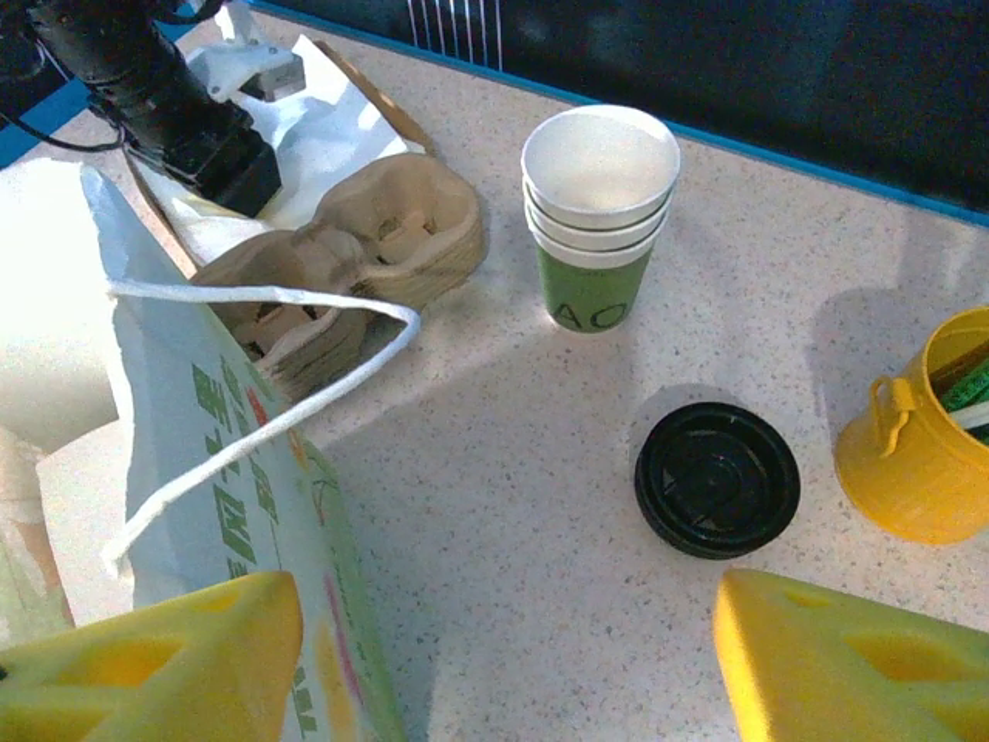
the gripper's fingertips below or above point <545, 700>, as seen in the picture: above
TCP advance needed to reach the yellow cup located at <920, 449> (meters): 0.186
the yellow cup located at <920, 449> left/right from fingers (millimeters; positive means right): 210
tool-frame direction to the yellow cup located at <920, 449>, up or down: down
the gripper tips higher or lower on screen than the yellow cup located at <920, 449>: lower
